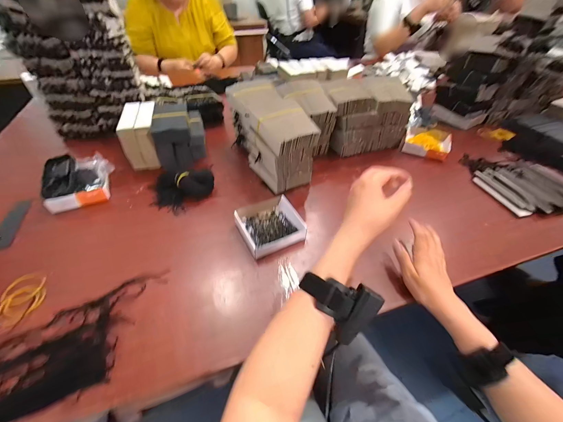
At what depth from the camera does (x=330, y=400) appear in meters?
0.519

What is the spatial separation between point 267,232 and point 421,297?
0.265 meters

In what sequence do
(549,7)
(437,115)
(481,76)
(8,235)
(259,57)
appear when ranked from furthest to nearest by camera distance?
(259,57) > (549,7) > (437,115) > (481,76) > (8,235)

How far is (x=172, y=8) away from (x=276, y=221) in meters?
1.328

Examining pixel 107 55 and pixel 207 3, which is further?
pixel 207 3

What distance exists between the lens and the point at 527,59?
69.4 cm

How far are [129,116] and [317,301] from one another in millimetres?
568

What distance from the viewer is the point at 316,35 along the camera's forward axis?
7.862 ft

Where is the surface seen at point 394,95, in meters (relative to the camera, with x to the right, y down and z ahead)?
(0.276, -0.282, 0.593)

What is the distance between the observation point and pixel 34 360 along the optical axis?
297 mm

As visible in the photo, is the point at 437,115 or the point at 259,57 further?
the point at 259,57

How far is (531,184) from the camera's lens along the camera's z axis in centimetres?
55.9

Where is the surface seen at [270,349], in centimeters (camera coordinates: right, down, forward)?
(-1.2, 14.5, 25.4)

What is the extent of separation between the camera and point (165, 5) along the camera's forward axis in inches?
45.42

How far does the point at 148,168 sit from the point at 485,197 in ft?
2.637

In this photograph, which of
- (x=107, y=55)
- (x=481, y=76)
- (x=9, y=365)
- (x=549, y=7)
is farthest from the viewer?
(x=549, y=7)

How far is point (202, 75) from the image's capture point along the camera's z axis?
3.516 feet

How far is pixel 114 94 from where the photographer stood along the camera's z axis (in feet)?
1.981

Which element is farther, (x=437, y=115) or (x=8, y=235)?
(x=437, y=115)

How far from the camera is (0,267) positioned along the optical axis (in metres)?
0.390

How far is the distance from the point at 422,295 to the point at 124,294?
43.7cm

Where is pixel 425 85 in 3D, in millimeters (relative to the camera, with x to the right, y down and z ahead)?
(640, -558, 1074)

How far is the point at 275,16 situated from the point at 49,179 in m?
2.513
